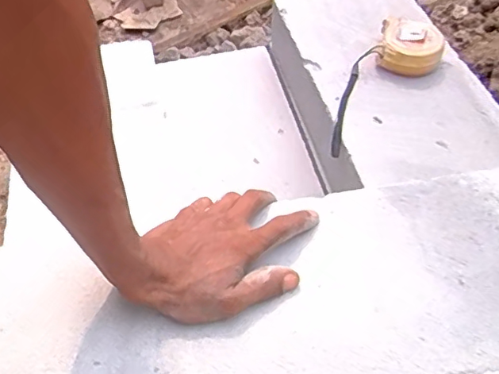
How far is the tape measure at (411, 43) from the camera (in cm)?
68.7
